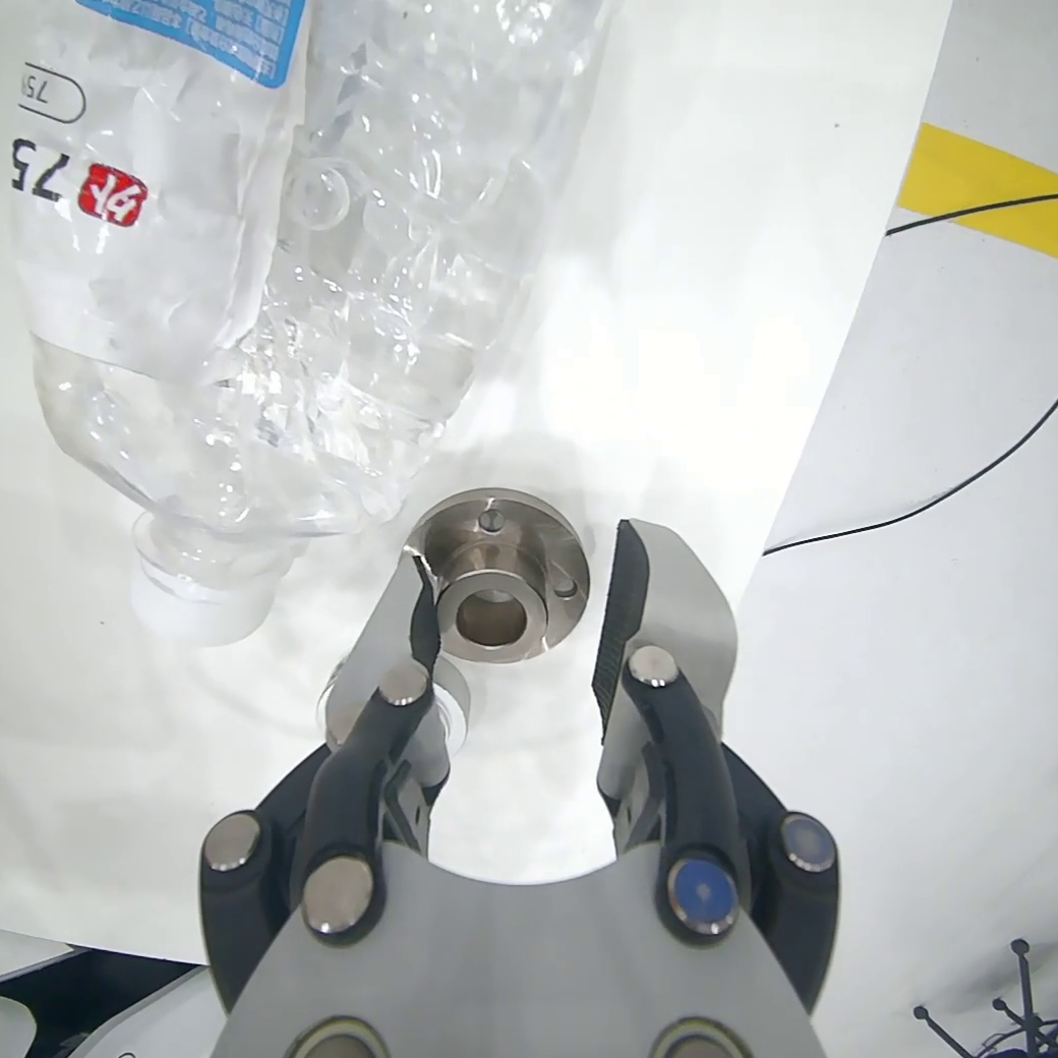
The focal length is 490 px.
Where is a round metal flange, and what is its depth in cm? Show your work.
Location: (507, 534)
Edges: (463, 492), (539, 653)
Size in pixels = √((539 − 463)² + (653 − 492)²) = 178 px
True size ≈ 4.6 cm
Depth = focal length × true size ÷ size in pixels = 490 × 4.6 ÷ 178 = 12.7 cm
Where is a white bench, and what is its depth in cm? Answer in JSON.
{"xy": [669, 305], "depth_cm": 11.3}
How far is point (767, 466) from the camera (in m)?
0.133
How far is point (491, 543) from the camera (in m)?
0.123
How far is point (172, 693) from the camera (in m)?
0.168
